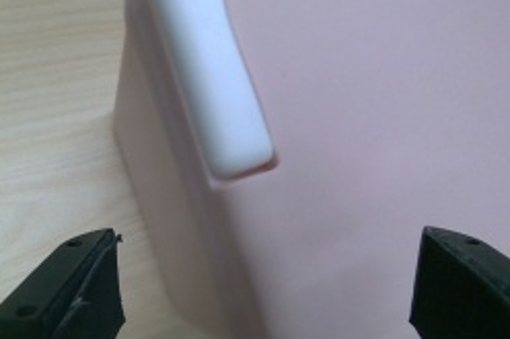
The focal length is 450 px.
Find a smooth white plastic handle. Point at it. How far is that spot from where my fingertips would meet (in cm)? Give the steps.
Where the fingertips would meet: at (262, 257), depth: about 11.4 cm
Smooth white plastic handle: at (190, 7), depth: about 12.7 cm
Forward = object depth - fingertip depth = 12.7 - 11.4 = 1.3 cm
Right of the fingertips: about -1.9 cm
Down from the fingertips: about -7.1 cm
Distance = sqrt(forward^2 + right^2 + down^2) = sqrt(1.3^2 + (-1.9)^2 + (-7.1)^2) = 7.5 cm
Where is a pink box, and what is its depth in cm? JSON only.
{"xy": [346, 111], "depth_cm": 14.6}
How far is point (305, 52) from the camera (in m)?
0.142
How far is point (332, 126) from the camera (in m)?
0.144
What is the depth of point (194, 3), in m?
0.128
